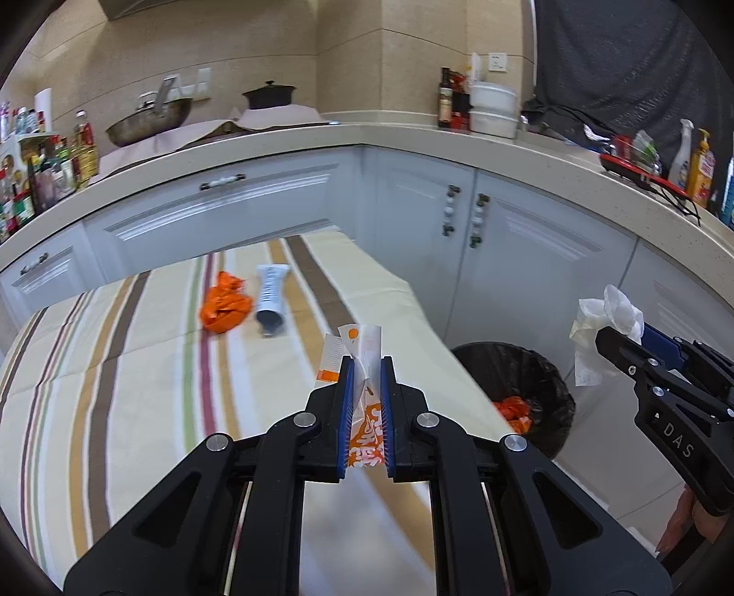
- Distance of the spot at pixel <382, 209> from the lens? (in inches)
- 31.3 in
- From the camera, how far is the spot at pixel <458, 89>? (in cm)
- 76.7 cm
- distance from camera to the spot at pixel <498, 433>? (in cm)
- 18.7 cm
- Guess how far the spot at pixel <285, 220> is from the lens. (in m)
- 0.742 m
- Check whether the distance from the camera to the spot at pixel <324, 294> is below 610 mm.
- yes
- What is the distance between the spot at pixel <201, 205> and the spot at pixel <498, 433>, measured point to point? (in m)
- 0.723 m
